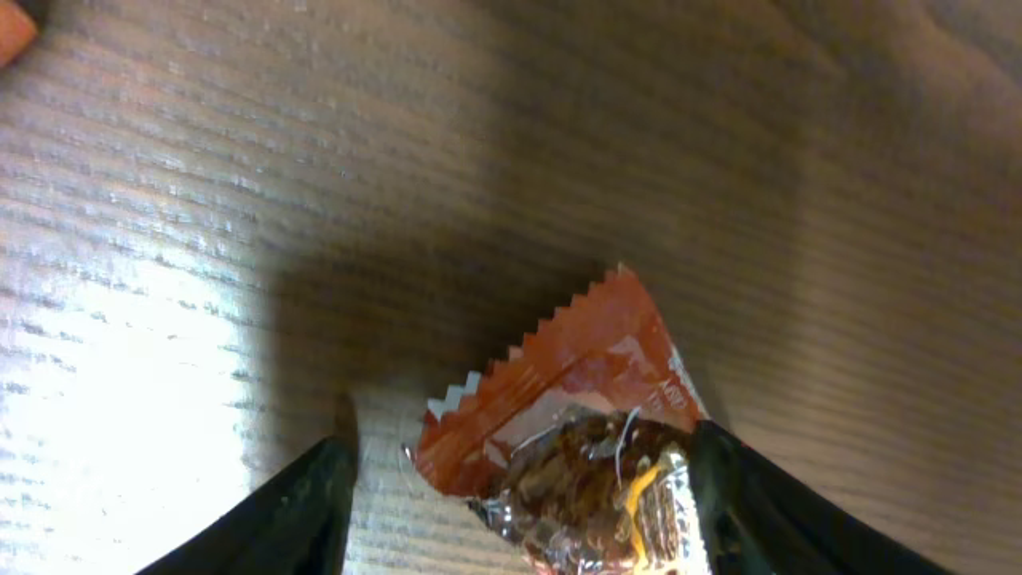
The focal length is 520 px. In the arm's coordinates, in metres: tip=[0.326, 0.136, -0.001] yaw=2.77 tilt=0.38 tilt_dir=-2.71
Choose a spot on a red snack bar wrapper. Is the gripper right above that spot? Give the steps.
Red snack bar wrapper: at (554, 438)
Spot straight below the gripper: (505, 475)
Error right in the picture ≈ 0.008 m
Error up in the picture ≈ 0.008 m
Picture right, in the arm's axes = (cos(yaw), sin(yaw)) = (cos(2.77), sin(2.77)) = (-0.932, 0.363)
Picture up, in the arm's axes = (-sin(yaw), cos(yaw)) = (-0.363, -0.932)
Move = error right * picture right + error up * picture up = 0.008 * (-0.932, 0.363) + 0.008 * (-0.363, -0.932) = (-0.010, -0.005) m
Goal = tip + move = (0.326, 0.136) + (-0.010, -0.005) = (0.316, 0.131) m
Distance to move = sqrt((-0.010)^2 + (-0.005)^2) = 0.011 m
Lined up (within 0.02 m)? 0.011 < 0.02, so yes
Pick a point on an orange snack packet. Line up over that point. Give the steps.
Orange snack packet: at (598, 361)
Spot straight below the gripper: (505, 475)
Error right in the picture ≈ 0.015 m
Error up in the picture ≈ 0.021 m
Picture right, in the arm's axes = (cos(yaw), sin(yaw)) = (cos(2.77), sin(2.77)) = (-0.932, 0.363)
Picture up, in the arm's axes = (-sin(yaw), cos(yaw)) = (-0.363, -0.932)
Move = error right * picture right + error up * picture up = 0.015 * (-0.932, 0.363) + 0.021 * (-0.363, -0.932) = (-0.022, -0.014) m
Goal = tip + move = (0.326, 0.136) + (-0.022, -0.014) = (0.304, 0.122) m
Distance to move = sqrt((-0.022)^2 + (-0.014)^2) = 0.026 m
Lined up before moving (within 0.02 m)? 0.026 >= 0.02, so no
